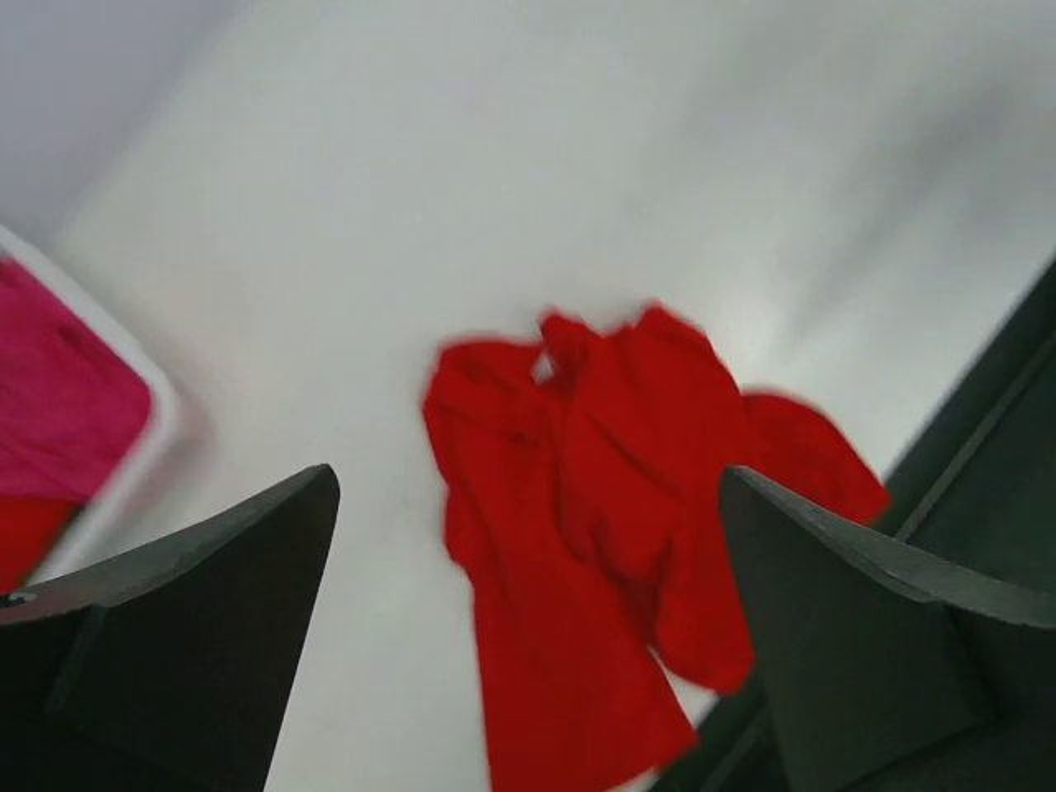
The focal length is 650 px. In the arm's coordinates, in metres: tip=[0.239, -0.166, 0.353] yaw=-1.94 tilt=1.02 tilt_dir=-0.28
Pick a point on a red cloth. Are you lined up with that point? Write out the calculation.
Red cloth: pixel (584, 532)
Where the gripper would land if lowered straight down: (597, 487)
Error right in the image ≈ -0.009 m
Error up in the image ≈ -0.032 m
Image right, in the arm's axes = (cos(yaw), sin(yaw)) = (cos(-1.94), sin(-1.94)) = (-0.361, -0.933)
Image up, in the arm's axes = (-sin(yaw), cos(yaw)) = (0.933, -0.361)
Move = error right × image right + error up × image up = -0.009 × (-0.361, -0.933) + (-0.032) × (0.933, -0.361) = (-0.027, 0.020) m
Goal = tip + move = (0.239, -0.166) + (-0.027, 0.020) = (0.212, -0.146) m
Length of the move = √((-0.027)² + 0.020²) = 0.034 m
Lined up (within 0.02 m)? 0.034 ≥ 0.02, so no
